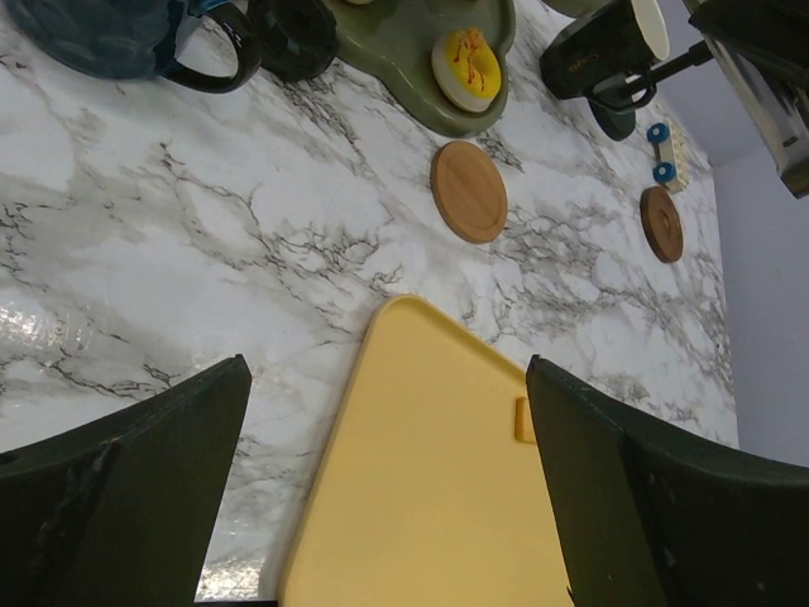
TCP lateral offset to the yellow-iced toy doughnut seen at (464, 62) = Right 2 inches.
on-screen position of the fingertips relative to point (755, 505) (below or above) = Above.
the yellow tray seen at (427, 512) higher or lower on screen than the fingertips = Lower.
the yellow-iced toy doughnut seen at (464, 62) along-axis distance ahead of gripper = 13 inches.
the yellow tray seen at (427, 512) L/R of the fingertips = Right.
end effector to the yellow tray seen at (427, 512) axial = 1 inch.
